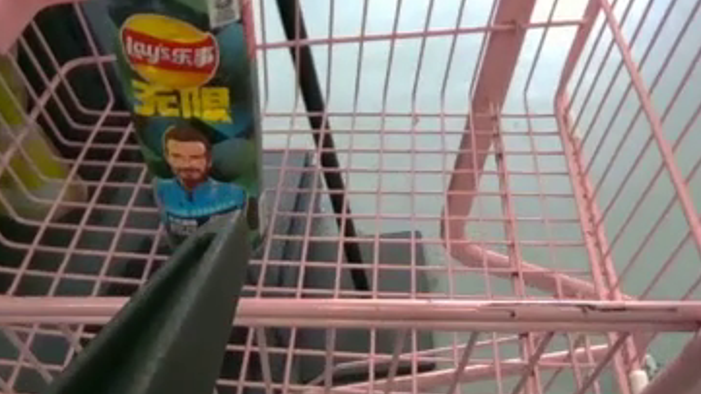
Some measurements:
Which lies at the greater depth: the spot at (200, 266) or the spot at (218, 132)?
The spot at (218, 132) is farther.
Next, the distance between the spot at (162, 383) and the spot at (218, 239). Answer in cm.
Roughly 3.2 cm.
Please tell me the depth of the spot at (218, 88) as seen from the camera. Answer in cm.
30.1 cm, roughly.
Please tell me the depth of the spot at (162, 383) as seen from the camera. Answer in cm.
It's about 8.8 cm away.
